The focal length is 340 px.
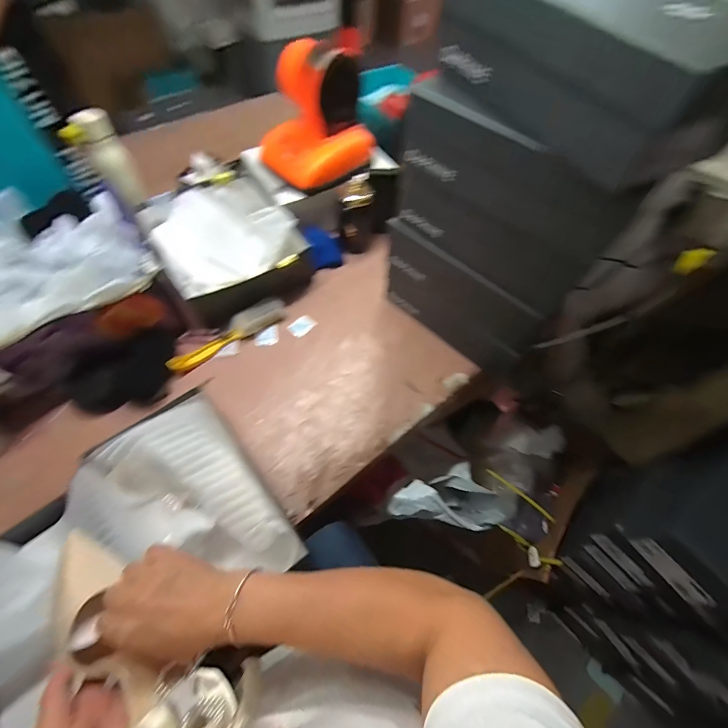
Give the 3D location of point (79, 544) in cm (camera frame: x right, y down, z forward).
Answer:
(-30.4, 19.2, 36.3)

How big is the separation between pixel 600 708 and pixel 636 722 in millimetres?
77

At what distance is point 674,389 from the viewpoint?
607 millimetres

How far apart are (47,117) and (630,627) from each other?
4.820 feet

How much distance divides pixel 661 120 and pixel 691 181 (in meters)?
0.340

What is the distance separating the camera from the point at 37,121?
560 millimetres

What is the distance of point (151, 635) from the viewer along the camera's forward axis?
0.284 m

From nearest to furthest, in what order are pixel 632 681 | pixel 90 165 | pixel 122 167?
1. pixel 90 165
2. pixel 122 167
3. pixel 632 681

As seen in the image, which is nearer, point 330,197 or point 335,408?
point 335,408

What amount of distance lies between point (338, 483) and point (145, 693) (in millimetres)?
309

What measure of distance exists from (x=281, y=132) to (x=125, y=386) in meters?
0.581

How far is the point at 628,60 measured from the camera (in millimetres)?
272

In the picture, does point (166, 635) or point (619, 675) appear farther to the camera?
point (619, 675)

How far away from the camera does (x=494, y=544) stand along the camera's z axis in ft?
2.987

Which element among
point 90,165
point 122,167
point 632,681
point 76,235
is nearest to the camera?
point 76,235

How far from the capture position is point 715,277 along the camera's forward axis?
534 mm

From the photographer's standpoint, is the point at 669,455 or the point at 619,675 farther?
the point at 619,675

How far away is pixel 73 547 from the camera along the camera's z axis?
0.358 m

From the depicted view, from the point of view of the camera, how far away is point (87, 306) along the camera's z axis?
510 mm

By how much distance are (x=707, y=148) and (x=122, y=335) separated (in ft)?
2.674

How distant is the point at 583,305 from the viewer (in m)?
0.695

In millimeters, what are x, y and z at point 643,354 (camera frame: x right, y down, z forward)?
(525, -17, 640)

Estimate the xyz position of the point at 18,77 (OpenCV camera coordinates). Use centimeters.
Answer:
(-52.1, -43.2, 51.3)
